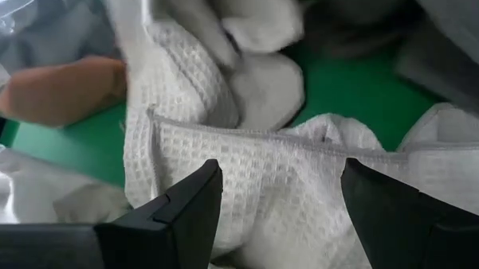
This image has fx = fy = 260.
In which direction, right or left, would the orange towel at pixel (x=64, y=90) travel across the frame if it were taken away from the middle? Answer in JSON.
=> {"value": "left"}
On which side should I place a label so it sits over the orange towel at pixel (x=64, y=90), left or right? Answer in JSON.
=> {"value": "left"}
